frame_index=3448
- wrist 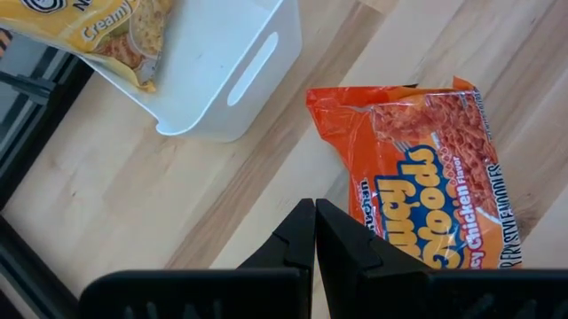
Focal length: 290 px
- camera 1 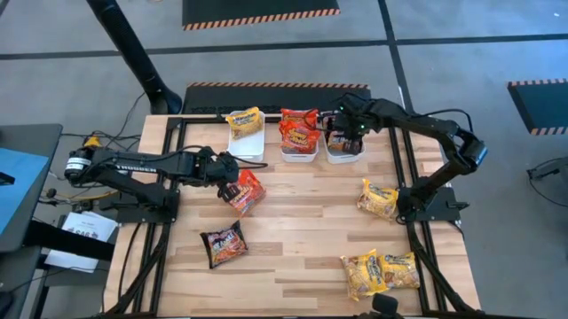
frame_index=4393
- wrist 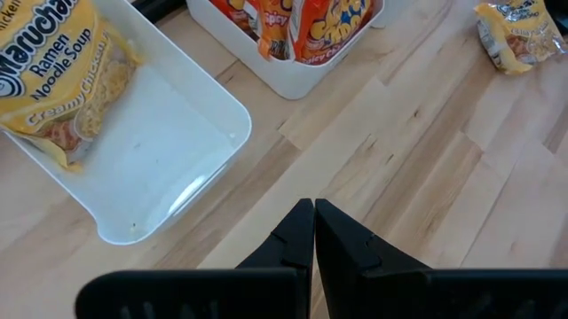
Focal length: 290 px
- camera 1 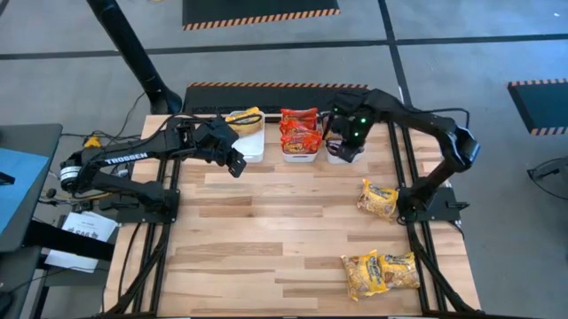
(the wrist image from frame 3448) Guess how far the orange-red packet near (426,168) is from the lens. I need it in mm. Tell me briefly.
Roughly 173 mm.
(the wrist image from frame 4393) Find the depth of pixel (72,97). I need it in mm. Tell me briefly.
I'd say 227 mm.
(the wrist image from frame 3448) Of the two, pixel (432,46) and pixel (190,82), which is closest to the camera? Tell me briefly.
That's pixel (432,46).
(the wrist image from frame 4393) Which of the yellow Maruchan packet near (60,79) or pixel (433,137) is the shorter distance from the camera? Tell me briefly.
Should be the yellow Maruchan packet near (60,79).
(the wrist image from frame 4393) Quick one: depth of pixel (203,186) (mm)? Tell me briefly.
Its depth is about 226 mm.
